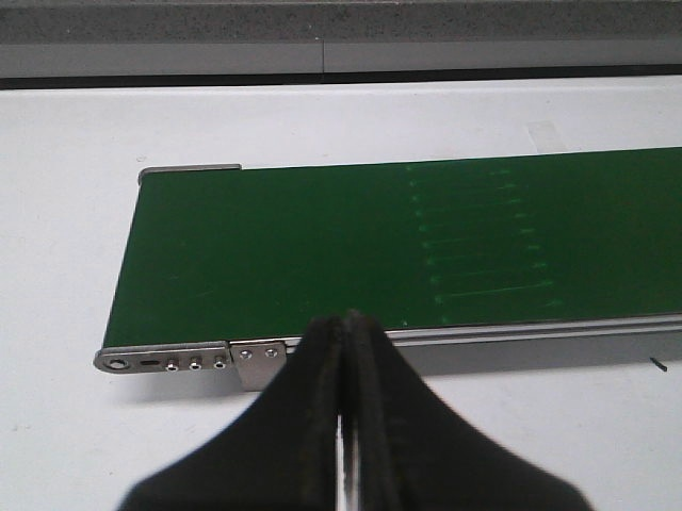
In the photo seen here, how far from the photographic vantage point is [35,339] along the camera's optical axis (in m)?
0.395

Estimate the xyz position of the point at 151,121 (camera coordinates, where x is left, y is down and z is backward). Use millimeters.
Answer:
(200, -116, -552)

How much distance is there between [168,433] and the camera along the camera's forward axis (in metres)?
0.352

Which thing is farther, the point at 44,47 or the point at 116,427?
the point at 44,47

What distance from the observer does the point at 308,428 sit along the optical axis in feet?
0.241

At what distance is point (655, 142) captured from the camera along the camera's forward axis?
0.537 meters

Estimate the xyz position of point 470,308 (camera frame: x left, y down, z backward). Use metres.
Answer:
(-0.082, 0.049, -0.333)

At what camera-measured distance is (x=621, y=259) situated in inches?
14.07

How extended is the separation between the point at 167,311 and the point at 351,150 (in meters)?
0.265

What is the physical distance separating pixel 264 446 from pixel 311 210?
0.321m

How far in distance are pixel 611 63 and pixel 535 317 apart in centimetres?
41.0

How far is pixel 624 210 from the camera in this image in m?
0.385

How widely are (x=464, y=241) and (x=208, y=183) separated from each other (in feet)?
0.646

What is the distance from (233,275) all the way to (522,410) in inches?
8.60

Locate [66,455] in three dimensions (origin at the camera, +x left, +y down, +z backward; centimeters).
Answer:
(17.9, 14.5, -34.3)

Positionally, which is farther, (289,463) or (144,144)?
(144,144)

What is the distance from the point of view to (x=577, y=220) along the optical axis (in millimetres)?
379

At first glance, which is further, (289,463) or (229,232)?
(229,232)

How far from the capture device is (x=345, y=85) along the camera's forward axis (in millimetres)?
594

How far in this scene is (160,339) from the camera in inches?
12.57

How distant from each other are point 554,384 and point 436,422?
13.30 inches

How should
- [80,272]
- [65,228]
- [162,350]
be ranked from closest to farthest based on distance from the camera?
[162,350] → [80,272] → [65,228]

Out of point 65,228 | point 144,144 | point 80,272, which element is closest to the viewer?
point 80,272
